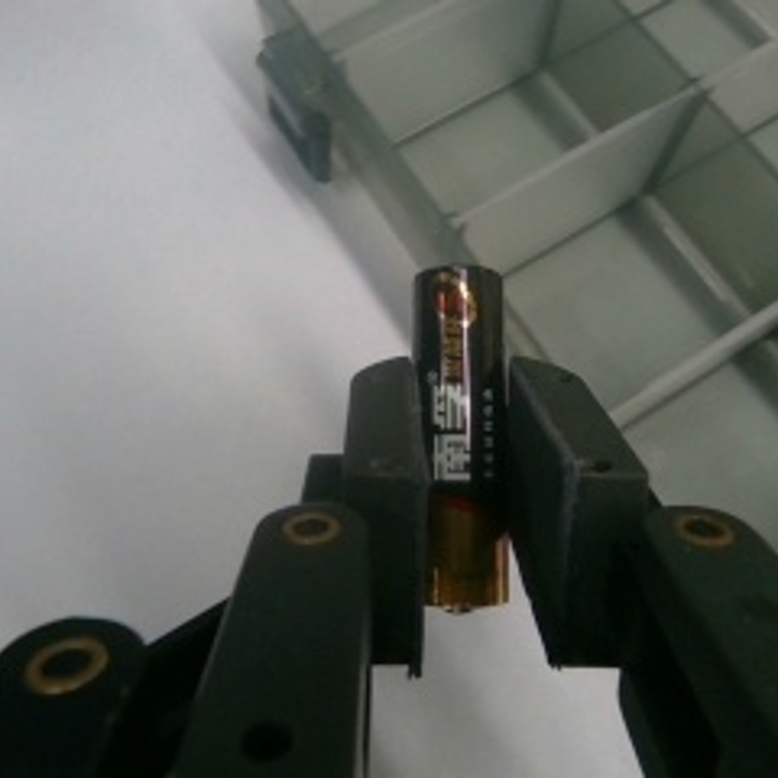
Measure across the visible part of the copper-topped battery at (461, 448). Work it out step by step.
Real span ≈ 4.6 cm
Endpoints: (458, 267), (464, 610)
Apparent span = √((464 − 458)² + (610 − 267)²) = 343 px
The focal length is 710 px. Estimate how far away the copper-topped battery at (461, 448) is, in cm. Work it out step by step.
Depth = focal length × real span / apparent span = 710 × 4.6 / 343 = 9.5 cm
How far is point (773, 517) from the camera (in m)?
0.163
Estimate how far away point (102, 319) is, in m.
0.185
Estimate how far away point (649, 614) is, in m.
0.068
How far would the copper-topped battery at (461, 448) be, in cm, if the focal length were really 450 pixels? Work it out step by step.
Depth = focal length × real span / apparent span = 450 × 4.6 / 343 = 6.0 cm
